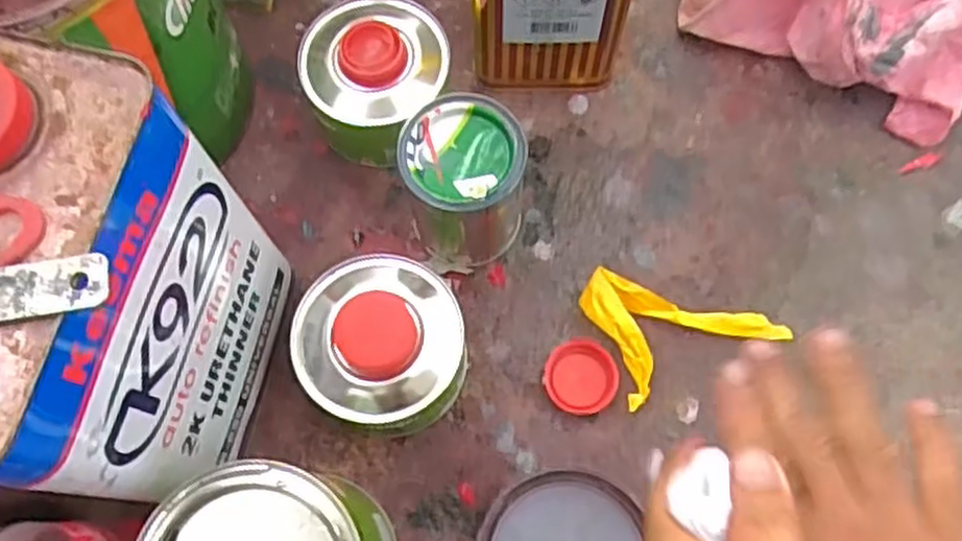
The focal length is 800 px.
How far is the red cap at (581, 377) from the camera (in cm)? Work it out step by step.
Edge pixels: (542, 377), (619, 377)
Real span ≈ 5.0 cm
Span in pixels = 619 − 542 = 77 px
Distance from the camera = focal length × real span / span in pixels = 800 × 5.0 / 77 = 51.9 cm
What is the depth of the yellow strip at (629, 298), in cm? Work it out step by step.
Edge pixels: (627, 409), (793, 332)
Real span ≈ 11.9 cm
Span in pixels = √((793 − 627)² + (409 − 332)²) = 183 px
Distance from the camera = focal length × real span / span in pixels = 800 × 11.9 / 183 = 52.0 cm
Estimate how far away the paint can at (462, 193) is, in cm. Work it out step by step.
Edge pixels: (462, 91), (462, 271)
Real span ≈ 11.5 cm
Span in pixels = 271 − 91 = 180 px
Distance from the camera = focal length × real span / span in pixels = 800 × 11.5 / 180 = 51.1 cm
